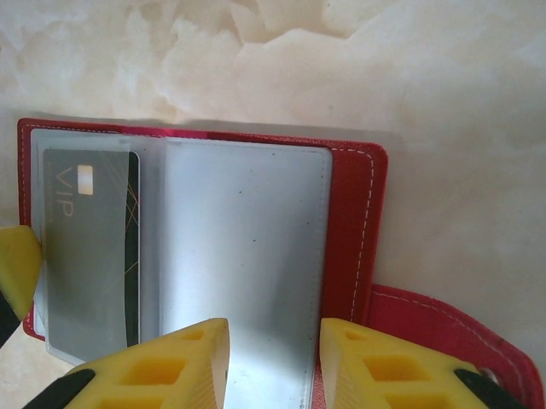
In the wrist view, the vertical jog that puts the tool tip in line with the black credit card near (91,243) is 0.003 m up.
Relative to the jaws, the side-to-side position of the black credit card near (91,243) is 0.071 m left.
From the viewpoint of this photo, the black credit card near (91,243) is 0.130 m away.
